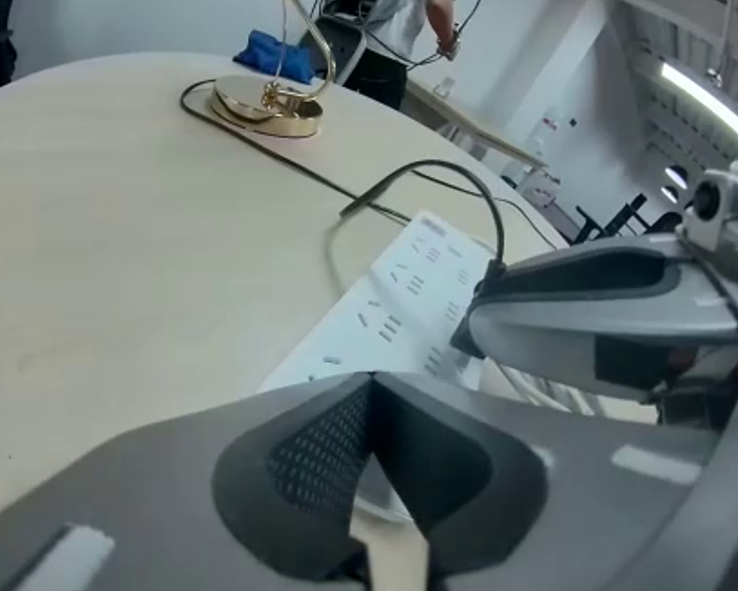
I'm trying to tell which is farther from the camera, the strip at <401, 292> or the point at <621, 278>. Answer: The strip at <401, 292>
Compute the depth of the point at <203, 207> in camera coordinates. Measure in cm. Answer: 17 centimeters
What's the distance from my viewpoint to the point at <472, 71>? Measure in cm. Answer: 170 centimeters
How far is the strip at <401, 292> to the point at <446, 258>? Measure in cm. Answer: 6 centimeters
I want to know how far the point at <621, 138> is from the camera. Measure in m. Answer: 2.70 meters
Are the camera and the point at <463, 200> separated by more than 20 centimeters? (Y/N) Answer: Y
